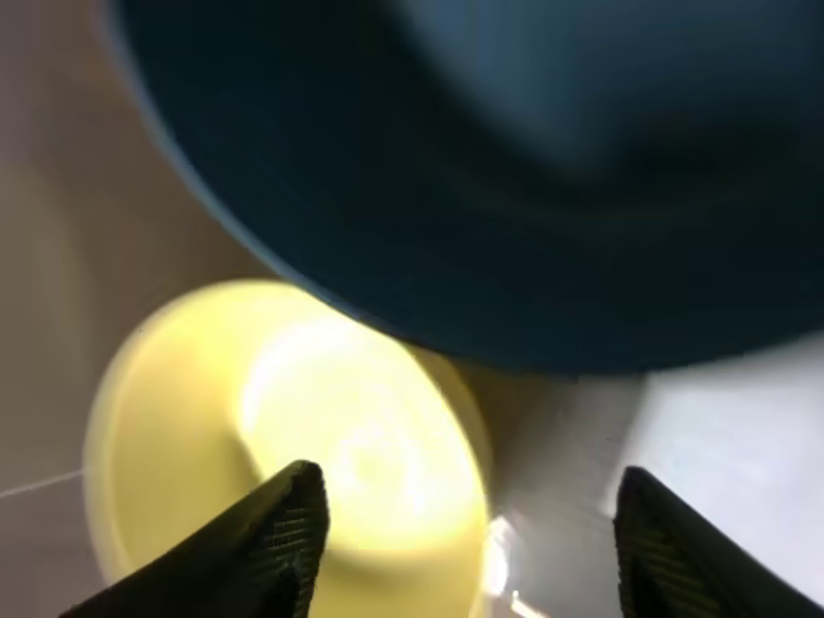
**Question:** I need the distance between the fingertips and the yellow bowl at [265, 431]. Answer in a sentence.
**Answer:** The yellow bowl at [265, 431] sits 122 mm from the gripper's fingertips.

